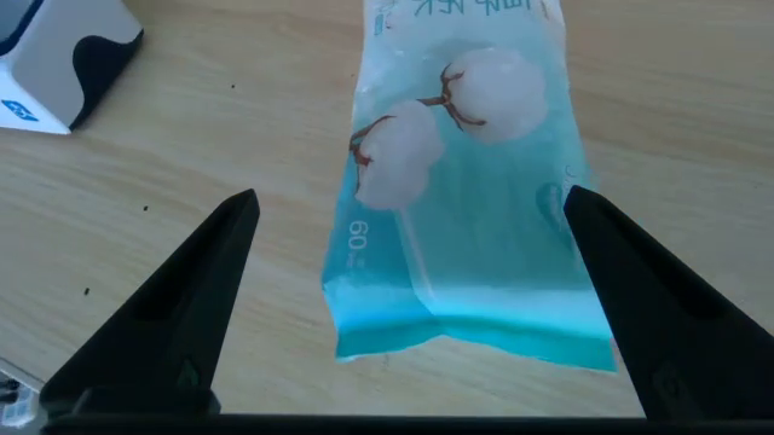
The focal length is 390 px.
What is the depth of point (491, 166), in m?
0.147
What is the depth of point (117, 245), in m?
0.223
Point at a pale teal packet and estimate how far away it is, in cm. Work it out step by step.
Position in the image: (455, 261)
Endpoints: (344, 184), (588, 184)
Span in pixels = 588 - 344 = 244 px
Physical span ≈ 9.3 cm
Distance = focal length × physical span / span in pixels = 390 × 9.3 / 244 = 14.9 cm
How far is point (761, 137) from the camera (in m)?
0.198
